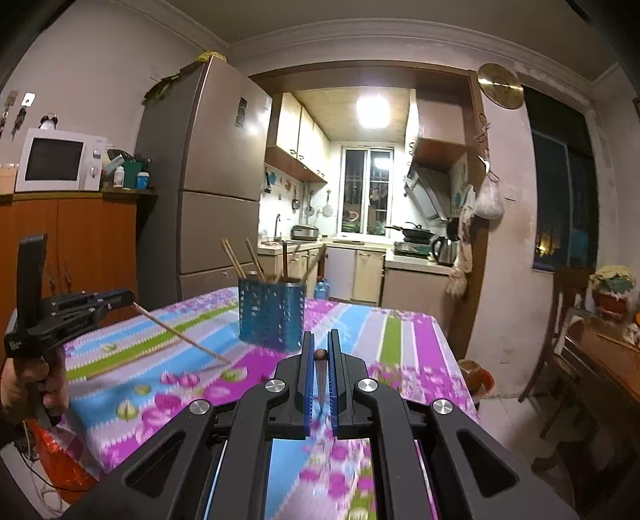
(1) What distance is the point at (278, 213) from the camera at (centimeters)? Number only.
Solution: 289.3
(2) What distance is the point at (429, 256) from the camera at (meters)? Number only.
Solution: 1.960
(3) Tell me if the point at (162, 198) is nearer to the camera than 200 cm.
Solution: Yes
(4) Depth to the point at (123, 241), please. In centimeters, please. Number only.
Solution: 81.7
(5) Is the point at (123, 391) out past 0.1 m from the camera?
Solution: Yes
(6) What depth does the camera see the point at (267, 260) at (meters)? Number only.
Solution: 1.837
